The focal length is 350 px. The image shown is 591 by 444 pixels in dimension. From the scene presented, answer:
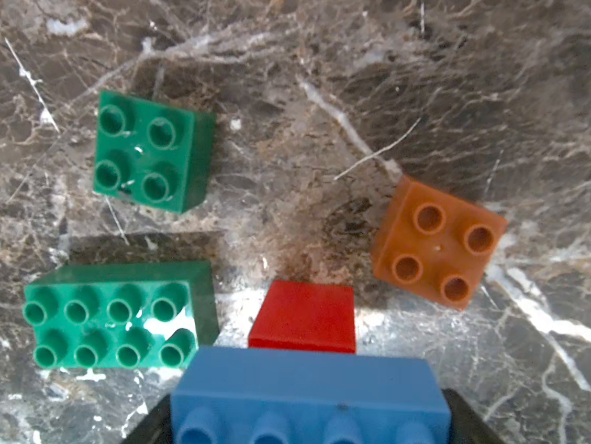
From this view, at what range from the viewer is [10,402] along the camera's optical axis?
0.569ft

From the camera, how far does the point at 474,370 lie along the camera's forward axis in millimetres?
140

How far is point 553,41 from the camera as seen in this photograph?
0.109m

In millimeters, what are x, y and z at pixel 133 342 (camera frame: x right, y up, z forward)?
(-58, -40, 129)

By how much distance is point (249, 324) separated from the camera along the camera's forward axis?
14.8cm

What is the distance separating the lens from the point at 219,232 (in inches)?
5.52

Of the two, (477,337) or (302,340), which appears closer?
(302,340)

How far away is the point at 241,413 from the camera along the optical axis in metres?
0.082

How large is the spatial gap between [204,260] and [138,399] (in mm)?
72

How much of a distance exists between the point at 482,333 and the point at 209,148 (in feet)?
0.403

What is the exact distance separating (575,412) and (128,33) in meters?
0.218

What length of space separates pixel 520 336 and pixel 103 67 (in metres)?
0.183

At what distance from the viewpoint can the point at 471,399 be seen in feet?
0.467

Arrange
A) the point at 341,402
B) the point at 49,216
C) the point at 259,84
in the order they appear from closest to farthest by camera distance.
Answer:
the point at 341,402, the point at 259,84, the point at 49,216

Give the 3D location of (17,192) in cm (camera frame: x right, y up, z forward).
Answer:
(-11.2, 1.2, 14.7)

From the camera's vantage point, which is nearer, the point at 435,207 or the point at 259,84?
the point at 435,207

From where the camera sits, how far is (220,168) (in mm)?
134

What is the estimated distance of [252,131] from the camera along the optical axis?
12.9cm

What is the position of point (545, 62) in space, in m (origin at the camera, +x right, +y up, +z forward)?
(0.082, 0.049, 0.111)

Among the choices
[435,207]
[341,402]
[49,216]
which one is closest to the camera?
[341,402]

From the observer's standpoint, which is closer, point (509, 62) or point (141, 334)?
point (509, 62)

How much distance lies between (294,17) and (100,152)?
7.7 cm

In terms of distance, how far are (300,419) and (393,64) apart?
0.104 m
